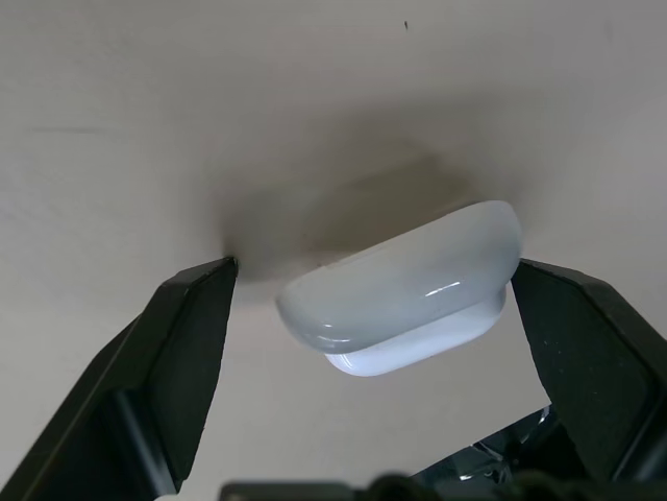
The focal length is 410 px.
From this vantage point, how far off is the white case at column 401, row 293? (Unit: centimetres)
7.8 cm
